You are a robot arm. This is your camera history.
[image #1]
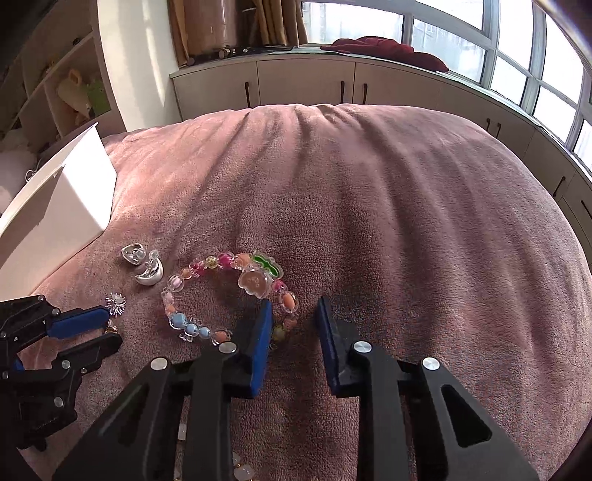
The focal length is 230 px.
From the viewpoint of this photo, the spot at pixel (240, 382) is 0.064 m away.
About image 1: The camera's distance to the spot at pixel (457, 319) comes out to 0.102 m.
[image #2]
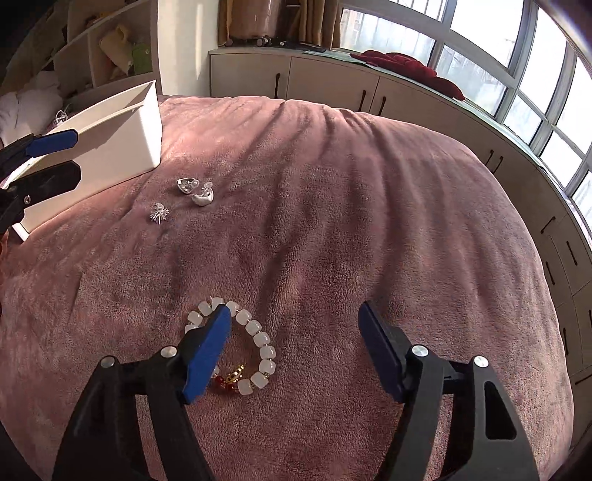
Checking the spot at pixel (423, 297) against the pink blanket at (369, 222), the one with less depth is the spot at pixel (423, 297).
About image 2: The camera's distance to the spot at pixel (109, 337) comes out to 0.122 m.
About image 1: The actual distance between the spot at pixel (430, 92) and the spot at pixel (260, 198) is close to 0.905 m.
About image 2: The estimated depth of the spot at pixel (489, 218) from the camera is 0.217 m.
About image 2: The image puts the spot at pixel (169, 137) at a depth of 0.293 m.
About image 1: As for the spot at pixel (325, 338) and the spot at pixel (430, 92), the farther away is the spot at pixel (430, 92).
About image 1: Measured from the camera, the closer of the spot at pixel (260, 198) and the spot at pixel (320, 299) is the spot at pixel (320, 299).
